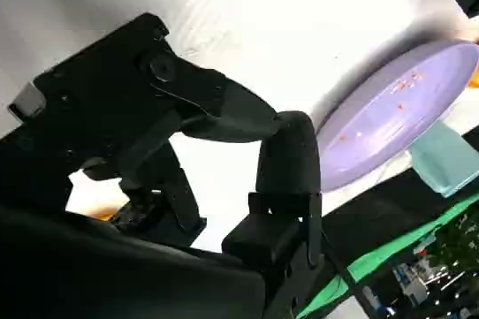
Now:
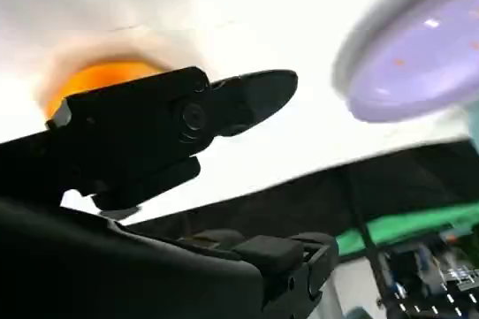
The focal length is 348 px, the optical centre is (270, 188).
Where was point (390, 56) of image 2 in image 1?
[335, 137]
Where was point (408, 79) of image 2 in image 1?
[353, 147]
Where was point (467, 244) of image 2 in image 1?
[436, 248]
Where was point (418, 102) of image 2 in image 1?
[366, 161]
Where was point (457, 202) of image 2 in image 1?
[418, 222]
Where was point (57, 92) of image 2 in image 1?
hidden
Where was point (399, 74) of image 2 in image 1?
[345, 146]
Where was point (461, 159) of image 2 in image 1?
[408, 181]
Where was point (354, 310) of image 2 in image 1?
out of view
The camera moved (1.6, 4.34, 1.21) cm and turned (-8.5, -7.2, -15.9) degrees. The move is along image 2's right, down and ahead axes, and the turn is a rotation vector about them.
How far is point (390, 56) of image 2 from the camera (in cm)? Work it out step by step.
In image 1: (335, 137)
Lens distortion: small
Without the rotation = (335, 137) rotated by (8.5, 7.2, 15.9) degrees = (404, 108)
Parallax in y = 108 - 56 = 52 px
Pixels from centre = 108 - 188 = -80 px
Depth = (focal length · move down - pixels from centre · move ahead) / parallax = (348 · 4.34 - (-80) · 1.21) / 52 = (1510.32 - (-96.8)) / 52 = 1607.12 / 52 = 30.9 cm
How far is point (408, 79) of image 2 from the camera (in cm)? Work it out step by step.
In image 1: (353, 147)
Lens distortion: small
Without the rotation = (353, 147) rotated by (8.5, 7.2, 15.9) degrees = (419, 124)
Parallax in y = 124 - 79 = 45 px
Pixels from centre = 124 - 188 = -64 px
Depth = (focal length · move down - pixels from centre · move ahead) / parallax = (348 · 4.34 - (-64) · 1.21) / 45 = (1510.32 - (-77.44)) / 45 = 1587.76 / 45 = 35.3 cm
